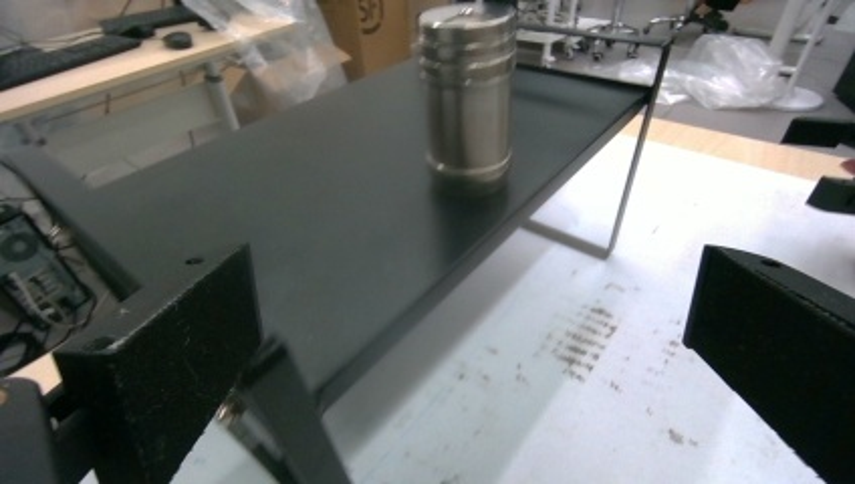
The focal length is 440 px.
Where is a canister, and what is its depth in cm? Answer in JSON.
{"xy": [466, 95], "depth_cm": 18.2}
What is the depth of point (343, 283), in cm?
17.3
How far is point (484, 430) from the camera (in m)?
0.28
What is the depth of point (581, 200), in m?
0.46
